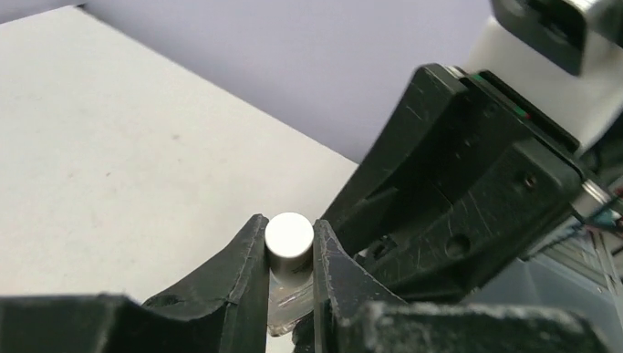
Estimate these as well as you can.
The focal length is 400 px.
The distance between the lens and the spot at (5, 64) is 618 millimetres.
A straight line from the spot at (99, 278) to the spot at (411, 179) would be 409 millimetres long.
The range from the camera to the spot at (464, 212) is 146 millimetres.
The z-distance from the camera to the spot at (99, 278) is 445 millimetres.
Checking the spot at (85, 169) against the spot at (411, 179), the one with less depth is the spot at (411, 179).
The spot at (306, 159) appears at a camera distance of 731 millimetres.
